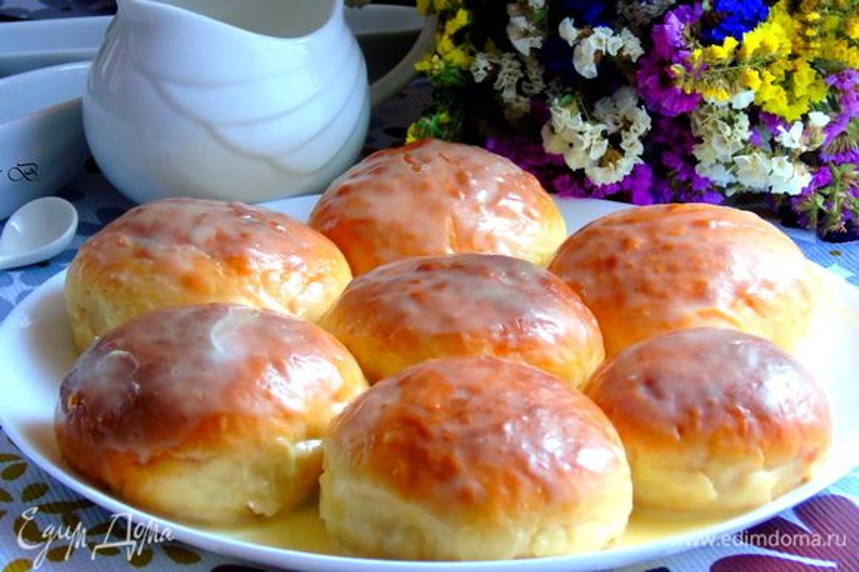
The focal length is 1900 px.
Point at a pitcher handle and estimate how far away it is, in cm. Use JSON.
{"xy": [403, 65], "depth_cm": 84.8}
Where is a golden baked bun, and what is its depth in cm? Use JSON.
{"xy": [206, 411], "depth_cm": 54.9}
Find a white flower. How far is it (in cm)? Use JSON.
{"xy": [573, 138], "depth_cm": 74.1}
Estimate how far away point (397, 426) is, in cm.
53.6
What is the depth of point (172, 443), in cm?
54.7
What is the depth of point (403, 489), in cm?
52.5
